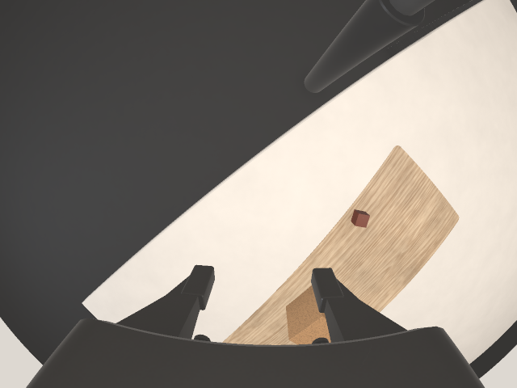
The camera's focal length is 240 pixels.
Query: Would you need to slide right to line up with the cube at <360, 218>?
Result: yes
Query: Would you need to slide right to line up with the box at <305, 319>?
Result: yes
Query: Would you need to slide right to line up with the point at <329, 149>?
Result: yes
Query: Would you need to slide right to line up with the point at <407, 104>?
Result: yes
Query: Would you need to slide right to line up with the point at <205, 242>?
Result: no
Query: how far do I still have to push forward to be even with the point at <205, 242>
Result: about 8.9 inches
